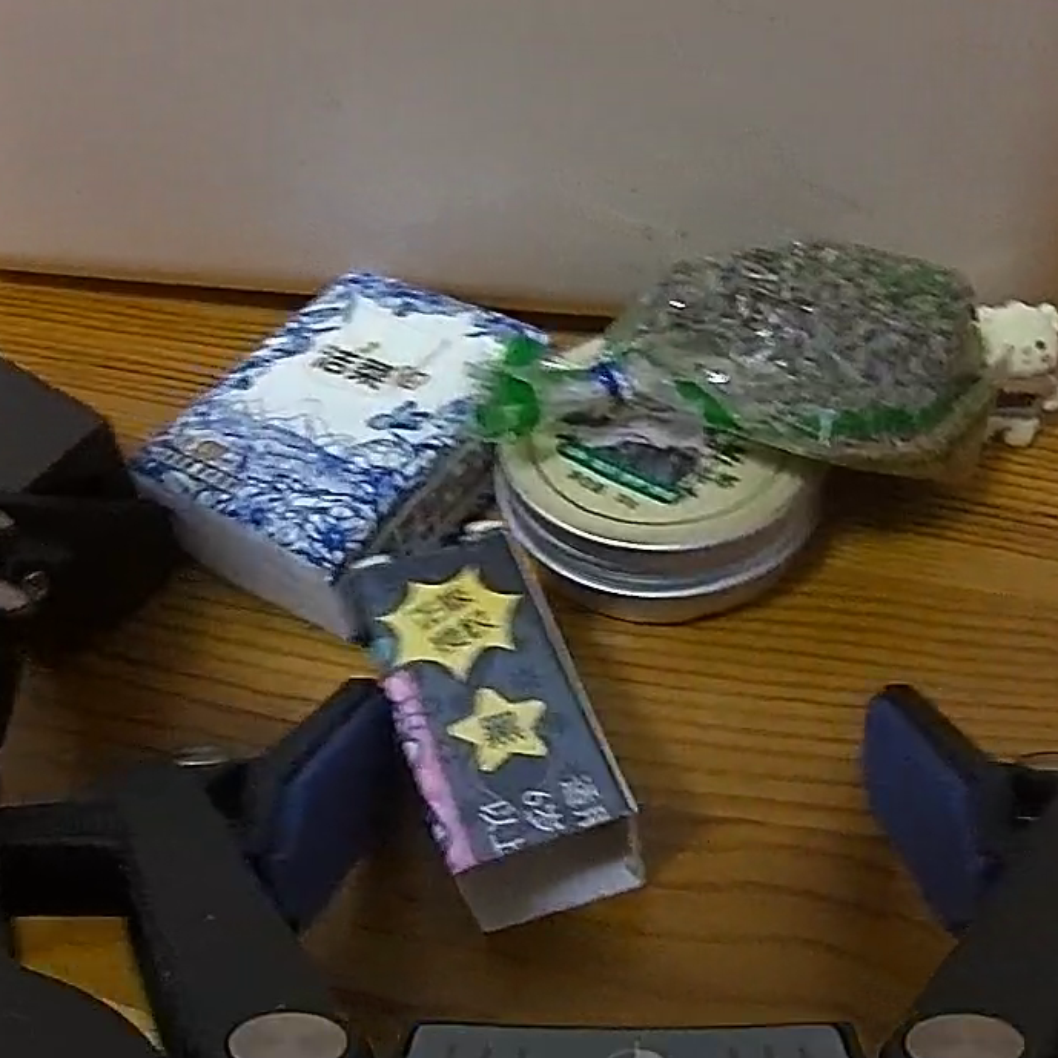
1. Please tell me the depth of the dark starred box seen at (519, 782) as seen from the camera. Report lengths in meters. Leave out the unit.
0.136
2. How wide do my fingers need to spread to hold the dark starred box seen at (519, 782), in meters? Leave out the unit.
0.024
